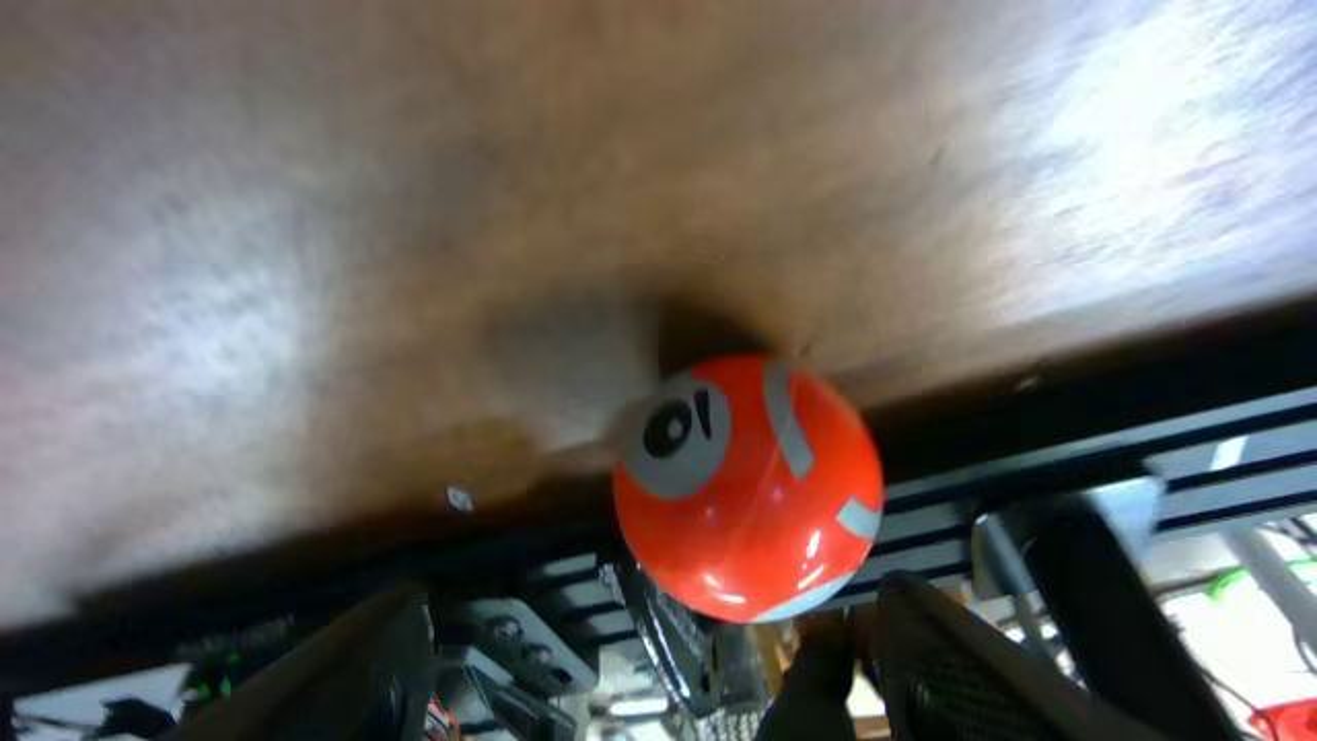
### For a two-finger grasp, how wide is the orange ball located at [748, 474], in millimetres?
53 millimetres.

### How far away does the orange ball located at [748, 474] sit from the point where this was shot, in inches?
4.9 inches.

